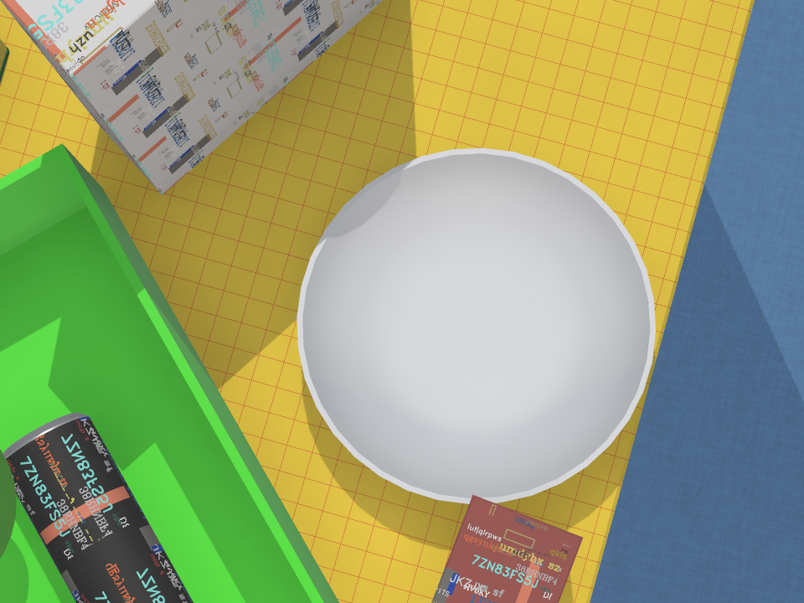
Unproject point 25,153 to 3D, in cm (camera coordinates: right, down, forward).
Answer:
(-20.9, -8.2, 119.0)

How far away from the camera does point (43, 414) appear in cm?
116.7

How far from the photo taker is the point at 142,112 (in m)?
1.03

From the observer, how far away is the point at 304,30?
1125mm

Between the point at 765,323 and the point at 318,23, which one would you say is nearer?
the point at 318,23

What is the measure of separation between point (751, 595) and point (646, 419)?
0.20m

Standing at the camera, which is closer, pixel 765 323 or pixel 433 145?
pixel 433 145

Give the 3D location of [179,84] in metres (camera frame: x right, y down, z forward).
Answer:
(-0.108, -0.105, 1.037)

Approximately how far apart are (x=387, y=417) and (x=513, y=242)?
11.9 cm

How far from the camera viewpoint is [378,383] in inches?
45.57

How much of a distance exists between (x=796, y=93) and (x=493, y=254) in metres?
1.02

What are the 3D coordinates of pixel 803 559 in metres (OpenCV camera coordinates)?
(0.385, 0.247, 2.049)

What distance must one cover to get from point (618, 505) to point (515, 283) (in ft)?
3.05

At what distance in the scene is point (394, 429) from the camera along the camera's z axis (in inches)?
45.17

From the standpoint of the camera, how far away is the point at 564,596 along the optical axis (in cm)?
114.8

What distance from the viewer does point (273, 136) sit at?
1.19 m

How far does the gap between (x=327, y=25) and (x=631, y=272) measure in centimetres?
21.0

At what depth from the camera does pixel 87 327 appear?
3.846ft

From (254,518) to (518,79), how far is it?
282 millimetres

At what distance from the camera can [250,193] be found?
46.57 inches
